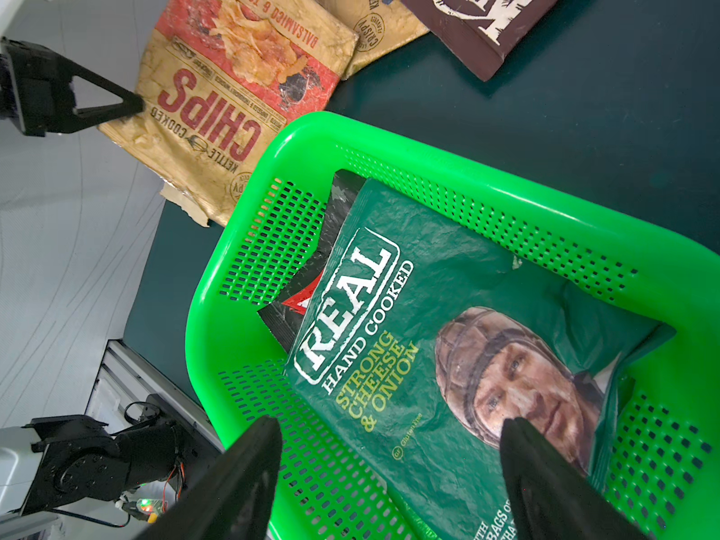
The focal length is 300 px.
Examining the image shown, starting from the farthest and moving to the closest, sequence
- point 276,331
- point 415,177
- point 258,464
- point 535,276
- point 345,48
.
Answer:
point 345,48 > point 276,331 > point 415,177 > point 535,276 > point 258,464

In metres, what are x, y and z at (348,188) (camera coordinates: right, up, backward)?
(-0.010, 0.075, -0.299)

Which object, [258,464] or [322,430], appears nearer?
[258,464]

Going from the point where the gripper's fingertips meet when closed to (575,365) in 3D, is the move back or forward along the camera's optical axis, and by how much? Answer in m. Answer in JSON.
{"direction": "forward", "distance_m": 0.073}

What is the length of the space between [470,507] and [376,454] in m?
0.07

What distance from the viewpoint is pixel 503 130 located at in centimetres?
27.5

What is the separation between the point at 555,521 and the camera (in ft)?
0.21

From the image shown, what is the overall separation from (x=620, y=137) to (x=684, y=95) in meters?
0.05

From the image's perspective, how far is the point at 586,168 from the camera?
0.756ft

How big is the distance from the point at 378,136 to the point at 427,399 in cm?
18.6

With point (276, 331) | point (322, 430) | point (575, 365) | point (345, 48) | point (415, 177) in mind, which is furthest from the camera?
point (345, 48)

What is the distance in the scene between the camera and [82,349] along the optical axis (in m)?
0.61

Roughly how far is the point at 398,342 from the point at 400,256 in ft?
0.22

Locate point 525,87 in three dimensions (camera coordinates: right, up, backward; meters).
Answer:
(0.157, 0.161, -0.271)

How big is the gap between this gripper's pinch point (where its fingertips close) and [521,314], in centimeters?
13.8

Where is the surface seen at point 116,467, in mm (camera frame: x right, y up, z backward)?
(-271, -206, -369)

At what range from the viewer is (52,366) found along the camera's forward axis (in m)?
0.59

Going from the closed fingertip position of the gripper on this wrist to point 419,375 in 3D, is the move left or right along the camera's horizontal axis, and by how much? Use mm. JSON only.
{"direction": "right", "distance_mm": 37}

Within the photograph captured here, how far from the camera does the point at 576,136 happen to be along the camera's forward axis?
23.9 centimetres

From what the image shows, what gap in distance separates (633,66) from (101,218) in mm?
772

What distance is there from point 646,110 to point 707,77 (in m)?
0.04

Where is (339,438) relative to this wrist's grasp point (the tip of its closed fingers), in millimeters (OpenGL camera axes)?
(-25, -88, -174)

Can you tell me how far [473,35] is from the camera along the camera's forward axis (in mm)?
285

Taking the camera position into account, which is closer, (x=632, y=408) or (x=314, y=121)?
(x=632, y=408)

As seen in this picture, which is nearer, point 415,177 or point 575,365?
point 575,365

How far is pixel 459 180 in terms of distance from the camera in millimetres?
188

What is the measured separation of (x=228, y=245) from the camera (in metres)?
0.32
